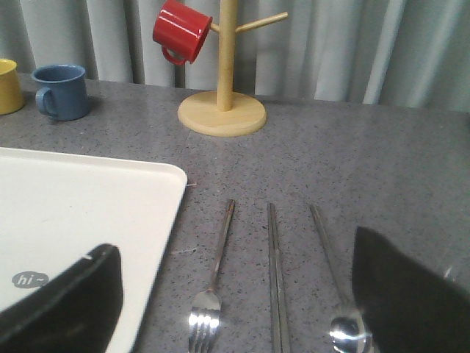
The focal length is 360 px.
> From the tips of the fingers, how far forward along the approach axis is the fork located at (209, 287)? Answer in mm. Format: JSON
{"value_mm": 174}
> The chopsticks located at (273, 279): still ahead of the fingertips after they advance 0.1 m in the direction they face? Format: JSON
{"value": true}
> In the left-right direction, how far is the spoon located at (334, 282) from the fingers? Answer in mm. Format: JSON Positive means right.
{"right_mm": 92}
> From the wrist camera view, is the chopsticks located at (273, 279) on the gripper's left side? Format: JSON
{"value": false}
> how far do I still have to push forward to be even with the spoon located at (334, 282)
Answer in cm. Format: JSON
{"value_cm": 19}
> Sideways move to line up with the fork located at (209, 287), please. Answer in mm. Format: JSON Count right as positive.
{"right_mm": -25}
